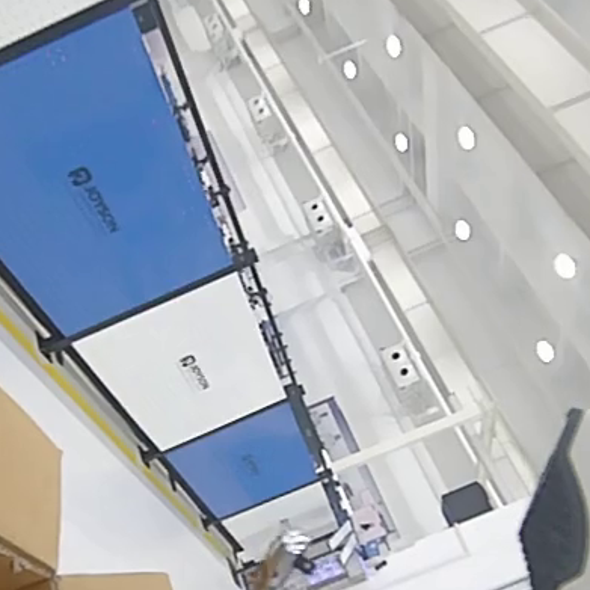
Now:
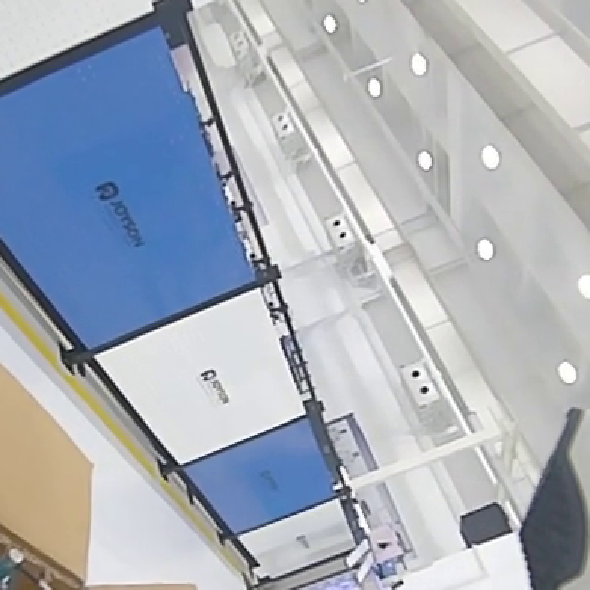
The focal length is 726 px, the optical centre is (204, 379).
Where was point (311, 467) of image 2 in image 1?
[293, 450]
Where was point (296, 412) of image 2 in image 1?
[277, 396]
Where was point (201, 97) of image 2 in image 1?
[175, 81]
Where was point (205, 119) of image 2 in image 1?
[180, 104]
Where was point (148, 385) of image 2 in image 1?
[127, 372]
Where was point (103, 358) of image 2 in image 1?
[81, 346]
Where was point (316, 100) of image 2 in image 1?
[291, 83]
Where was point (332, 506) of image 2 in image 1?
[315, 489]
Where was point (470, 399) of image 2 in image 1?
[449, 379]
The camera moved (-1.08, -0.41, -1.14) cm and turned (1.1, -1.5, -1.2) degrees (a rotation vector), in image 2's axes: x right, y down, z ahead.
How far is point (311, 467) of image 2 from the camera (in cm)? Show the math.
Match in image 1: (293, 450)
Lens distortion: small
Without the rotation = (293, 450) rotated by (-1.1, 1.5, 1.2) degrees = (311, 466)
Shift in y = 466 - 467 = -1 px, too small to triangulate
Estimated depth ≈ 533.9 cm
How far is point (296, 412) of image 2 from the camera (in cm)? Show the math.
Match in image 1: (277, 396)
Lens distortion: small
Without the rotation = (277, 396) rotated by (-1.1, 1.5, 1.2) degrees = (296, 412)
Shift in x = 296 - 296 = 0 px, too small to triangulate
Estimated depth ≈ 479.1 cm
